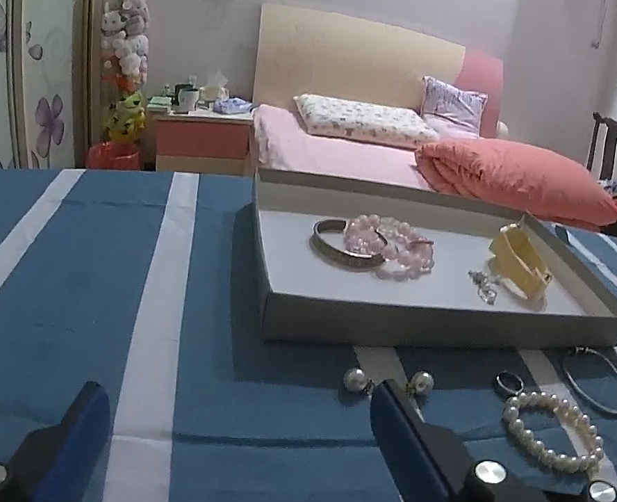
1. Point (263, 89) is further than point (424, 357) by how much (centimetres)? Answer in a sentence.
The depth of point (263, 89) exceeds that of point (424, 357) by 184 cm.
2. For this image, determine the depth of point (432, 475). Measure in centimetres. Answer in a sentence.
Measured from the camera, point (432, 475) is 8 cm away.
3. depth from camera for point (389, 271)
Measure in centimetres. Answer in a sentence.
Seen from the camera, point (389, 271) lies at a depth of 34 cm.
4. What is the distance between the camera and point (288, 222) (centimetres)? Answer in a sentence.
From the lens, point (288, 222) is about 38 cm away.
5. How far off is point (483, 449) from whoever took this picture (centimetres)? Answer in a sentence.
From the viewpoint of this photo, point (483, 449) is 20 cm away.
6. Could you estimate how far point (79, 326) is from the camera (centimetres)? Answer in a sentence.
From the lens, point (79, 326) is about 22 cm away.
